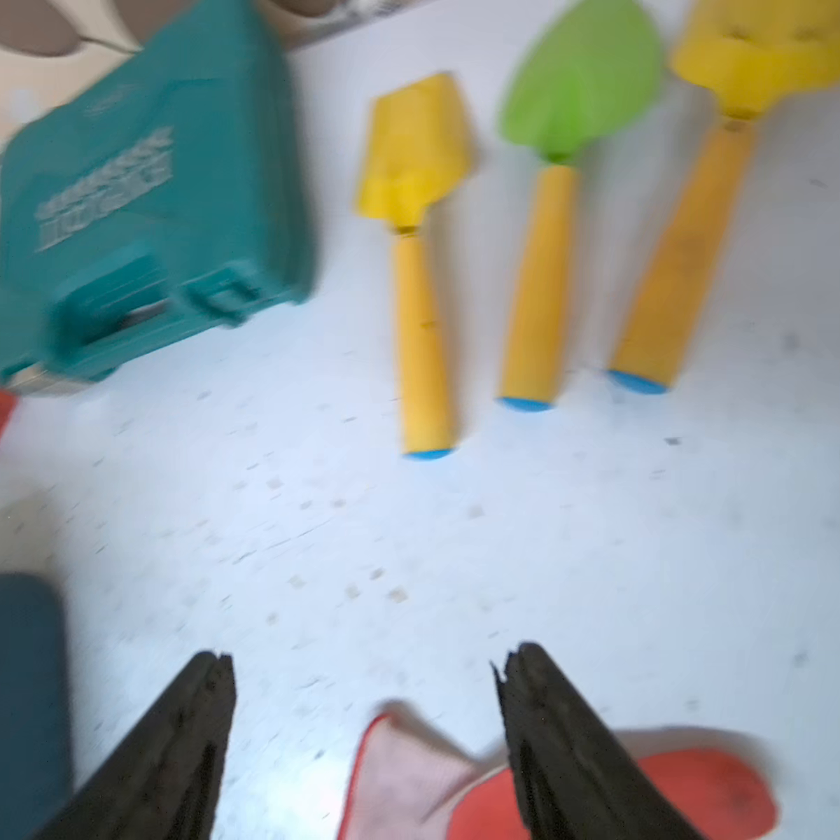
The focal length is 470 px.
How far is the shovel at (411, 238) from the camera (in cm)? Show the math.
Physical size ~ 17.3 cm
Edge pixels: (401, 411), (421, 80)
Apparent size = sqrt((421 - 401)**2 + (411 - 80)**2) = 332 px
Distance = focal length * physical size / apparent size = 470 * 17.3 / 332 = 24.5 cm
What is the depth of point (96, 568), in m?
0.323
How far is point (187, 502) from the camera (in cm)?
30.0
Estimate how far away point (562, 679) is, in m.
0.073
